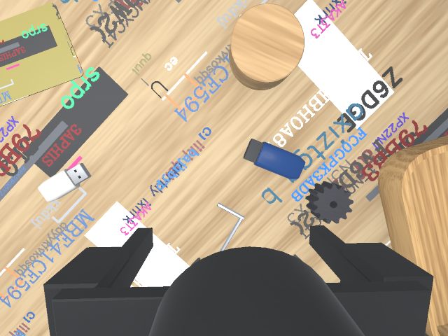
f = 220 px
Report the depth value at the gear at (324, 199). Roughly 6.3 in
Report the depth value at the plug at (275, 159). Roughly 6.3 in
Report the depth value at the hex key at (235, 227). Roughly 6.8 in
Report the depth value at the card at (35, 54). Roughly 6.2 in
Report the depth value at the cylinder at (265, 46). Roughly 5.5 in
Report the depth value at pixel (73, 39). Roughly 6.2 in
